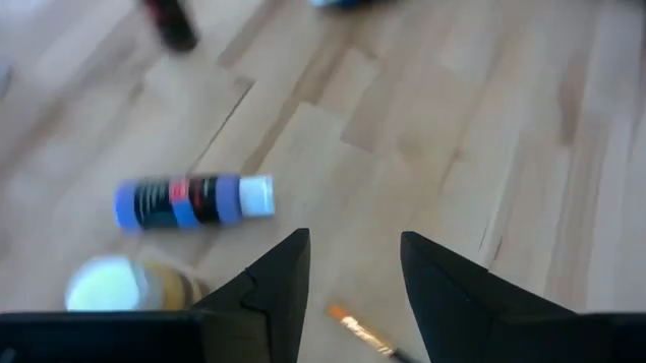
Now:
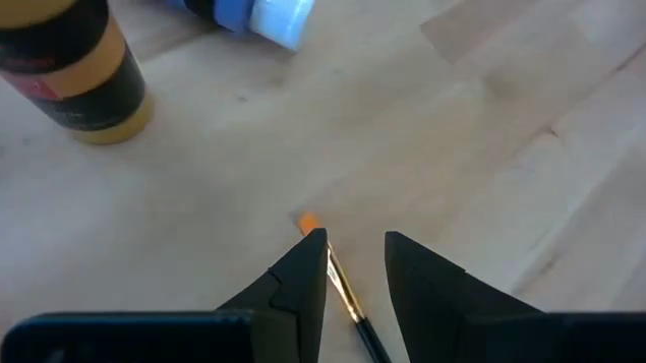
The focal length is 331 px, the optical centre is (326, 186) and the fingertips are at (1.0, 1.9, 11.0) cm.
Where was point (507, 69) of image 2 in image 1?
[408, 130]
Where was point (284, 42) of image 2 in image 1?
[265, 212]
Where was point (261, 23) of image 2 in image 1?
[247, 208]
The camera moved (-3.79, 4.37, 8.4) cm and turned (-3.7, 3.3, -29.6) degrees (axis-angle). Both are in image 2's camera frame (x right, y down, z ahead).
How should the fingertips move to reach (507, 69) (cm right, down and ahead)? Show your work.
Match in image 1: (408, 130)
Lens distortion: small
With the camera's turn undone = (408, 130) rotated by (3.7, -3.3, 29.6) degrees = (412, 153)
Disparity in x = 412 - 507 = -95 px
Pixels from centre = 412 - 326 = 86 px
Depth = (focal length · move right - pixels from centre · move ahead) / disparity = (331 · (-3.79) - 86 · 8.4) / (-95) = (-1254.49 - 722.4) / (-95) = -1976.89 / (-95) = 20.8 cm
Right of the camera = (x - centre x) · depth / focal length = (507 - 326) · 20.8 / 331 = 11.4 cm
Down from the camera = (y - centre y) · depth / focal length = (69 - 186) · 20.8 / 331 = -7.4 cm
Offset = (right, down, depth) - fingertips = (11.4, -7.4, 20.8) - (1.0, 1.9, 11.0) = (10.4, -9.3, 9.8) cm
Would the fingertips close on that exact spot? no
